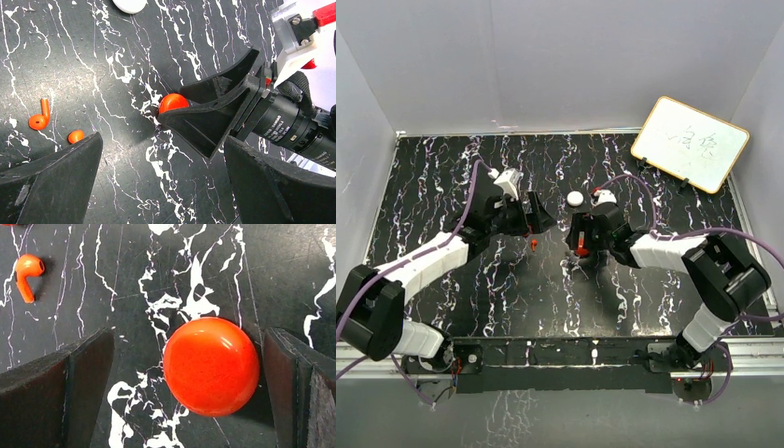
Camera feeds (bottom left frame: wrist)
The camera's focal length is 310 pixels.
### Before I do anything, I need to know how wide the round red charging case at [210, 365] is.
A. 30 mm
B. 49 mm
B

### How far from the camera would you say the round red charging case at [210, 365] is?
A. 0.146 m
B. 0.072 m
A

